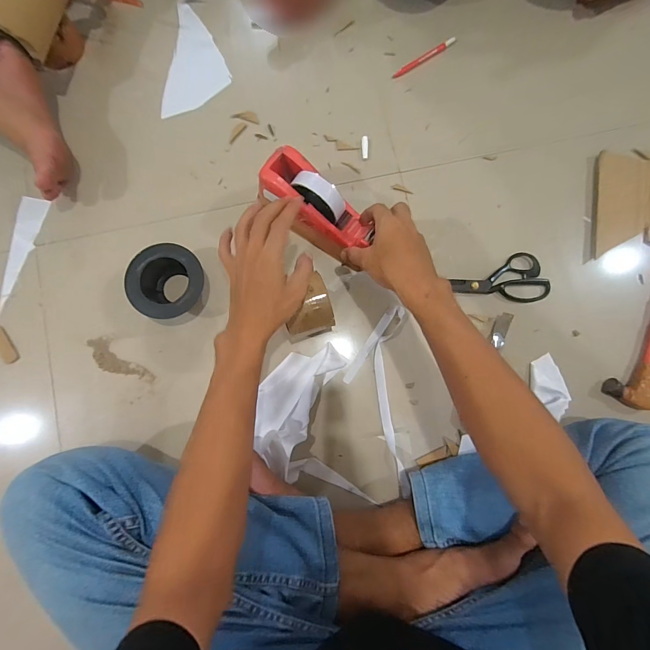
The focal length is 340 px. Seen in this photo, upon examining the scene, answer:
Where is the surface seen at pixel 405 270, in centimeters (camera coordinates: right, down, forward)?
(9.1, -6.2, 38.9)

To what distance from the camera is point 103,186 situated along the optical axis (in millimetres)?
568

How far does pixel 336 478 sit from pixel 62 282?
518 mm

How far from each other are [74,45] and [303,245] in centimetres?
52.8

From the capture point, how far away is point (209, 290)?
0.542 meters

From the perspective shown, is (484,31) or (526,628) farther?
(484,31)

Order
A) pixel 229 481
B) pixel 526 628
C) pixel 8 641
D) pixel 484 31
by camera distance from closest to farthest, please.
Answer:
pixel 229 481
pixel 526 628
pixel 8 641
pixel 484 31

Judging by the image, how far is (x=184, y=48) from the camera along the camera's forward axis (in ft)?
1.983

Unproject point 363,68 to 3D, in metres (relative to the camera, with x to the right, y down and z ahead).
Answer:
(0.069, -0.455, 0.611)

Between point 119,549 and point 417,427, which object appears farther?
point 417,427

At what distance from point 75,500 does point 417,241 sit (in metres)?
0.470

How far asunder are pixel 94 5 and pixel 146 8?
0.306ft

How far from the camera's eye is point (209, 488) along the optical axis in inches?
12.35

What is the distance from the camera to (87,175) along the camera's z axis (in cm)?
57.3

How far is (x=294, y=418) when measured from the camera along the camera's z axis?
0.507 m

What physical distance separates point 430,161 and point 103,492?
0.656 metres

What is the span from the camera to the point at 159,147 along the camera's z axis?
57.8 centimetres

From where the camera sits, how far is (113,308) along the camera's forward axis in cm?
52.7

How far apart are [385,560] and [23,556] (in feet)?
1.256

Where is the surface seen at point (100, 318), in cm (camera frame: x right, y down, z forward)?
(-34.6, -1.1, 52.9)

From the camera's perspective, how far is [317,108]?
0.596m

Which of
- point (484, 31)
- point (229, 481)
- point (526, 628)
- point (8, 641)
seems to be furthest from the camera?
point (484, 31)

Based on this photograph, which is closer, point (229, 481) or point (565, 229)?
point (229, 481)
